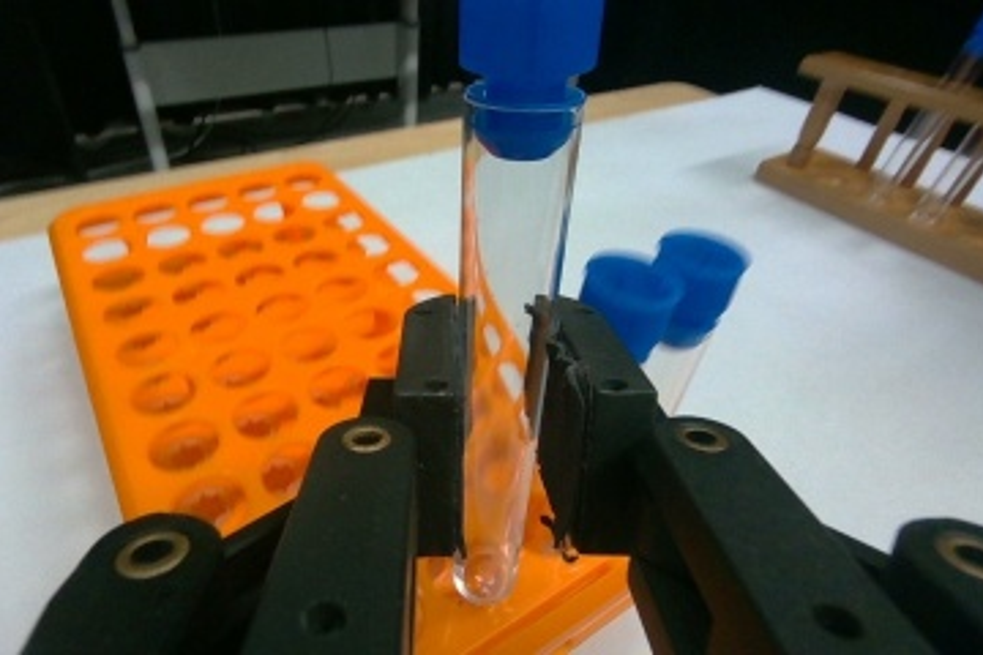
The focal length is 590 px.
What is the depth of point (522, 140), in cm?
5.9
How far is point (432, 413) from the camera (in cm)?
7.6
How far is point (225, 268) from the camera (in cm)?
22.2
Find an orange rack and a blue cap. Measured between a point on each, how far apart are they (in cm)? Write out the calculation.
Orange rack: at (244, 279), depth ≈ 22.3 cm
Blue cap: at (697, 255), depth ≈ 11.1 cm
Difference across the image ≈ 12.3 cm
Depth difference = 22.3 - 11.1 = 11.2 cm
Total distance = √(difference across the image² + depth difference²) = √(12.3² + 11.2²) = 16.6 cm
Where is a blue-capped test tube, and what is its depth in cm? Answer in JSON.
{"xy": [528, 47], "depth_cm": 5.4}
